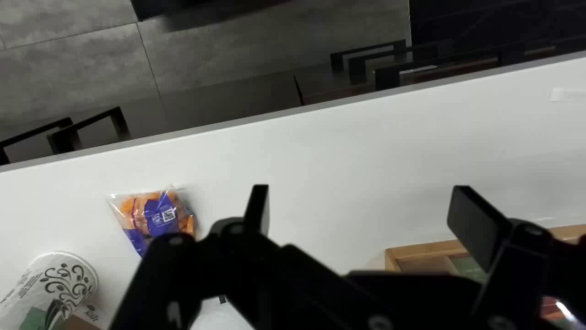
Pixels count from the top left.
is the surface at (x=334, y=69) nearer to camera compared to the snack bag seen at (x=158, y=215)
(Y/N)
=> N.
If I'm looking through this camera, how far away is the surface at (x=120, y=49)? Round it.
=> About 118cm.
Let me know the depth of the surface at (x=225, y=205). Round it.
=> About 43cm.
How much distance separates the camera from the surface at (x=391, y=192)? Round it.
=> About 43cm.
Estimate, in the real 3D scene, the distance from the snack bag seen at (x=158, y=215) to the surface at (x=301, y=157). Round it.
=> About 18cm.
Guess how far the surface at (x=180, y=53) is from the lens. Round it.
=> About 119cm.
